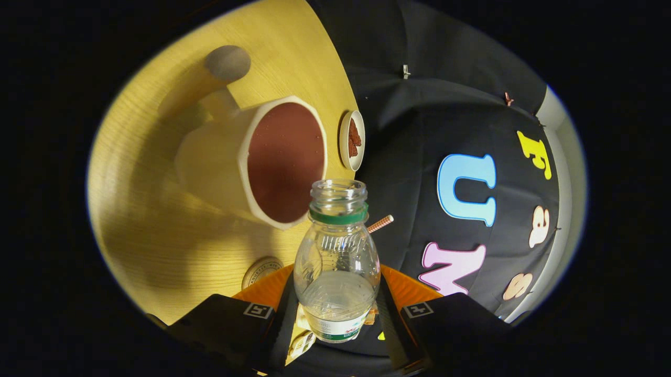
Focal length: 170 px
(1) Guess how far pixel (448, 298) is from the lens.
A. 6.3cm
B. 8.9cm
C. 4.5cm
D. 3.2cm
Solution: A
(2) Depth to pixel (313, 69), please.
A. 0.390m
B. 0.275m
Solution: B
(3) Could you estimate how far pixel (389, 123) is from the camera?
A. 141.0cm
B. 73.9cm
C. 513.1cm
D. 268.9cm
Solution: B
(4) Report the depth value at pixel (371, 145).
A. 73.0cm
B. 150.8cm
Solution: A
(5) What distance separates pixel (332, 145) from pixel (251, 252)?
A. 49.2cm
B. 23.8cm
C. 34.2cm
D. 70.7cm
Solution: C
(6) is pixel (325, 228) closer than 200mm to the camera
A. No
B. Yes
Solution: B
